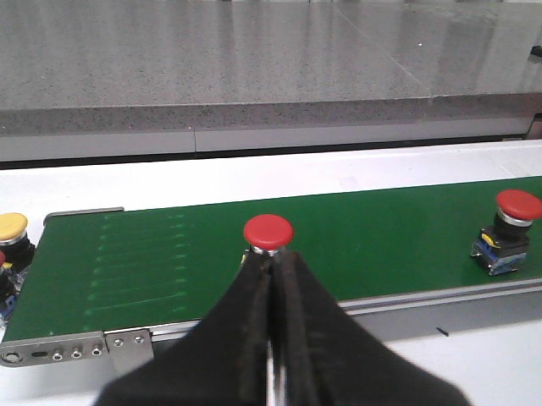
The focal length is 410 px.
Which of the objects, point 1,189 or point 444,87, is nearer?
point 1,189

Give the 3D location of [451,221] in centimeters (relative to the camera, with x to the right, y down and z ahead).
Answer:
(19.5, 4.0, 45.2)

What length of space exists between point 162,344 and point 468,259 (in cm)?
29.6

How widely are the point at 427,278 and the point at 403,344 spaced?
76mm

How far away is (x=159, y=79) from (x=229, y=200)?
0.24 meters

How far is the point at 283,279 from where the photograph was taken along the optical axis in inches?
3.92

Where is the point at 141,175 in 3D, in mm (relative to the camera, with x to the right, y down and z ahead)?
(-192, -13, 615)

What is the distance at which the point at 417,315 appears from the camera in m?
0.44

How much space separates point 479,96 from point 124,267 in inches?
22.96

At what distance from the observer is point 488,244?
38.9cm

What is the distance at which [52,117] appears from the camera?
1.895ft

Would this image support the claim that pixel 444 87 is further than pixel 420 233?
Yes

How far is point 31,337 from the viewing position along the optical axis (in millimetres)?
320

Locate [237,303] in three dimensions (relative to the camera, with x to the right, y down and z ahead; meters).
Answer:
(-0.007, 0.025, 0.088)

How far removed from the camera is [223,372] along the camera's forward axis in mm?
61

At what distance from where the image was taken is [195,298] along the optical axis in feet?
1.17

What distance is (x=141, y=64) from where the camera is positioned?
2.317 feet

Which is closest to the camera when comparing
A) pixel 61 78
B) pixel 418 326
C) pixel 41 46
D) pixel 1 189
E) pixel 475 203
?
pixel 418 326

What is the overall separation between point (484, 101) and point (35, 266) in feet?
2.17

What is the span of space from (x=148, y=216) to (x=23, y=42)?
54.6 cm

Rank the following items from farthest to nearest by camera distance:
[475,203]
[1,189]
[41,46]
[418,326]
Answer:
1. [41,46]
2. [1,189]
3. [475,203]
4. [418,326]

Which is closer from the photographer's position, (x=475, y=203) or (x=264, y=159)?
(x=475, y=203)

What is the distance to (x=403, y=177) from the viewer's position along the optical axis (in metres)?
0.64
